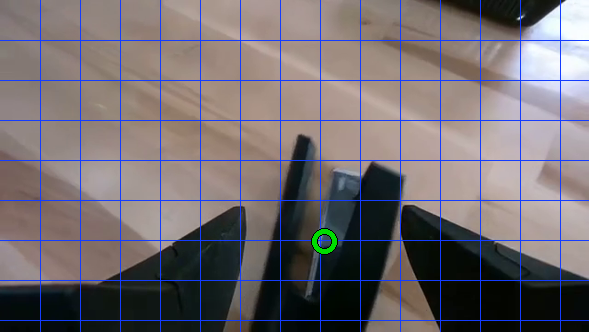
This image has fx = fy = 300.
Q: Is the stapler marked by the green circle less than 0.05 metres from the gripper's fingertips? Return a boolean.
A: true
